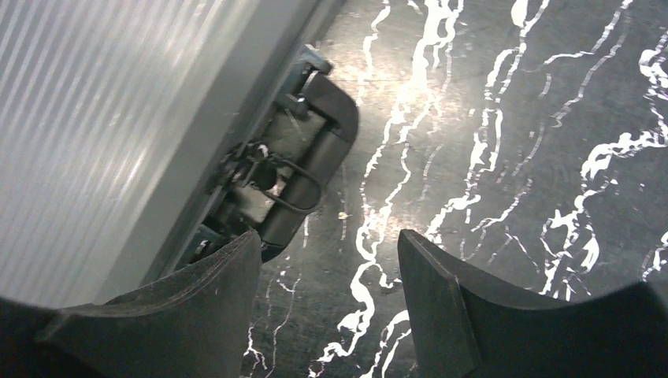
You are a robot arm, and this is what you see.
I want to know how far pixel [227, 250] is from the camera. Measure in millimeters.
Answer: Around 115 millimeters.
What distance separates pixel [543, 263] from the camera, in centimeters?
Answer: Around 27.1 centimeters.
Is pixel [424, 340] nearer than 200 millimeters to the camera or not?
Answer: Yes.
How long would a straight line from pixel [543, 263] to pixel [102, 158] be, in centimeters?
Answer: Around 30.2 centimeters.
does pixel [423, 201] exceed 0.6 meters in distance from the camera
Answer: No.
